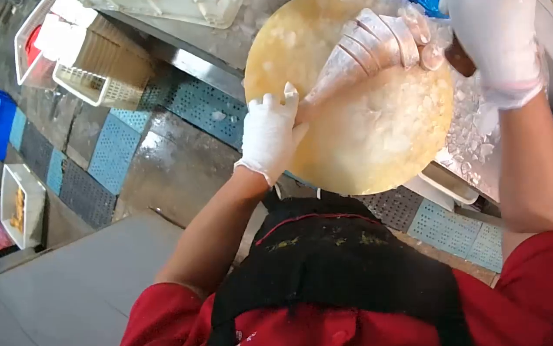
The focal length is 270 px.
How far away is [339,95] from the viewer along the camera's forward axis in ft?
1.418

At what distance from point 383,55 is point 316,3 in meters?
0.164

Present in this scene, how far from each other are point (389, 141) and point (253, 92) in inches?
10.09

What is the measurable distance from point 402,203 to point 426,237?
250mm

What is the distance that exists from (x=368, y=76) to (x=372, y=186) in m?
0.195

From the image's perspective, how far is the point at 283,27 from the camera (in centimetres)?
43.6

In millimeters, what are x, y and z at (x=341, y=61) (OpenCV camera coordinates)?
(107, -186, 411)

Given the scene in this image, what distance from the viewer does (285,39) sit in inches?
17.20

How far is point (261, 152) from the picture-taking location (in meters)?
0.365

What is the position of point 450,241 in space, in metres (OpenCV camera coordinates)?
(0.920, 0.398, 1.187)

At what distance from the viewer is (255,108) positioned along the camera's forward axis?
0.398 meters

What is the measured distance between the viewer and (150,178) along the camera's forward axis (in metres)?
1.337

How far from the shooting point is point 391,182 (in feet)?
1.477

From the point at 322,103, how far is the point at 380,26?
17.5cm

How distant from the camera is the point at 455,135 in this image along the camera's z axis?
18.50 inches

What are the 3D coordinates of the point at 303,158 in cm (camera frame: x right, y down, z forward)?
(4.6, -2.5, 45.6)

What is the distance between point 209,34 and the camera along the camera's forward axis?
1.573 feet
